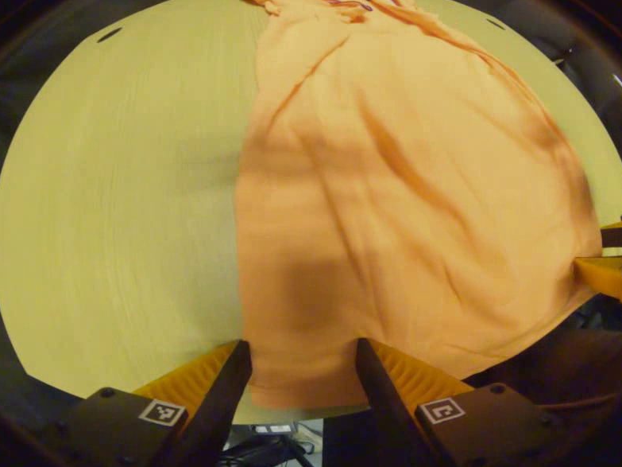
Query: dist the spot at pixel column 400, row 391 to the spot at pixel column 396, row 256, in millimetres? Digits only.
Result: 83
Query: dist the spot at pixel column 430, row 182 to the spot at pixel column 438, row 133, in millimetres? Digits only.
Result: 50
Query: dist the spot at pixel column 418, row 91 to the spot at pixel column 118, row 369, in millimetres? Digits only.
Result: 319
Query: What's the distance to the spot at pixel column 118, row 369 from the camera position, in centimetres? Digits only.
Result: 10.8
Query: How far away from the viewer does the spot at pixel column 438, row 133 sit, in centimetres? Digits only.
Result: 15.5
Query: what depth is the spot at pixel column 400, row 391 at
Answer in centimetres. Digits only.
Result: 8.2
